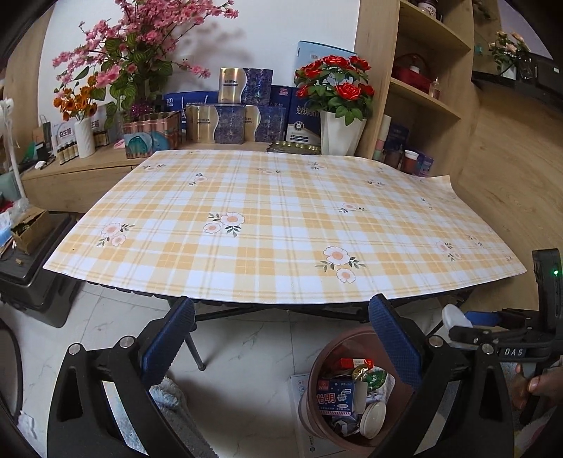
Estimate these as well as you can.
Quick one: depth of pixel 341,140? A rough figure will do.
Approx. 0.71 m
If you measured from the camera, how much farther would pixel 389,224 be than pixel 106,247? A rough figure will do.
Approx. 0.15 m
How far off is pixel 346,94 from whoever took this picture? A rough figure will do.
Approx. 0.54 m
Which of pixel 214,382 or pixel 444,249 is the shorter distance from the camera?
Pixel 444,249
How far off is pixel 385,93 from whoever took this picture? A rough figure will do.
Approx. 0.57 m
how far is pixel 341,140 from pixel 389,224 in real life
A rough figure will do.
Approx. 0.44 m
